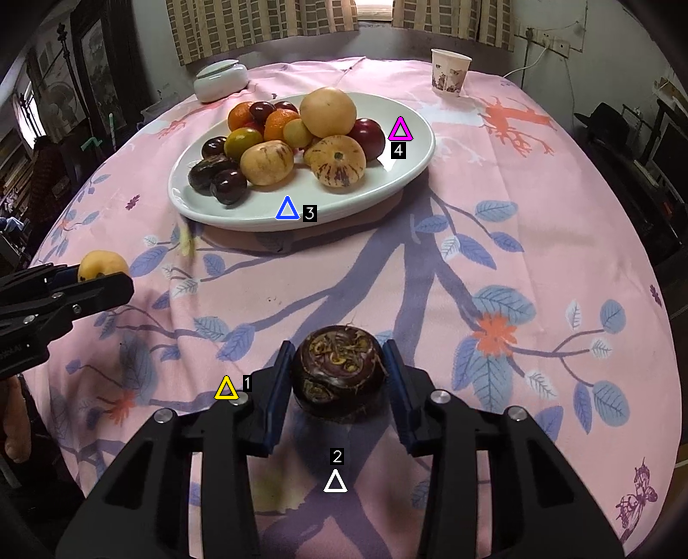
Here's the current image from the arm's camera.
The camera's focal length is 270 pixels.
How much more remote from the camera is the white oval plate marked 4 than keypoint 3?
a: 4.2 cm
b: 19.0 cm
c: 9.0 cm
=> a
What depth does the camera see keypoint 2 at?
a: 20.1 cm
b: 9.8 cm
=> b
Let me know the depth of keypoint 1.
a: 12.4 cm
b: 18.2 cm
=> a
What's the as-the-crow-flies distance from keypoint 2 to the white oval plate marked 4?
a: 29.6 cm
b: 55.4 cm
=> a
